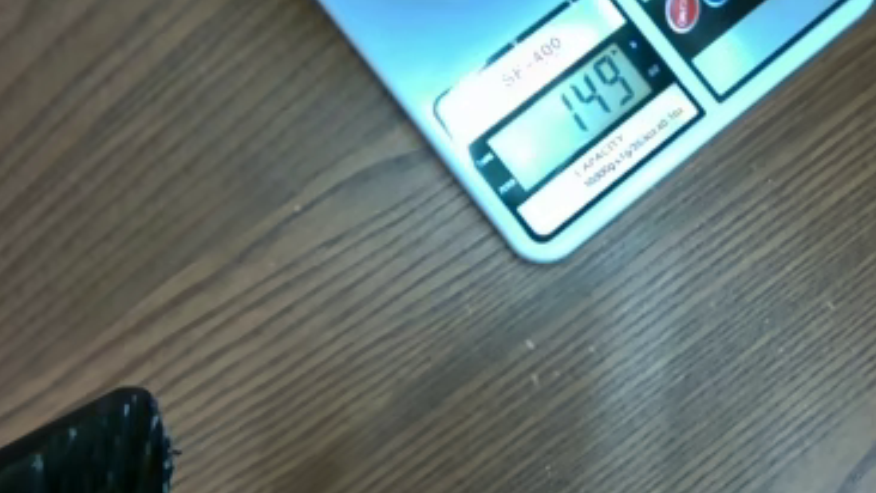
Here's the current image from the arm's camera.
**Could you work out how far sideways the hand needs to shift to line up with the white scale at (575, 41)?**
From here, 9 mm right.

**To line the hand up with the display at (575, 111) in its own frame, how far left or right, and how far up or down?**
Move the gripper 8 mm right and 21 mm down.

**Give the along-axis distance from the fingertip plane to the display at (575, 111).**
Roughly 155 mm.

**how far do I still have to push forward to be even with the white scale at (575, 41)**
Around 167 mm forward.

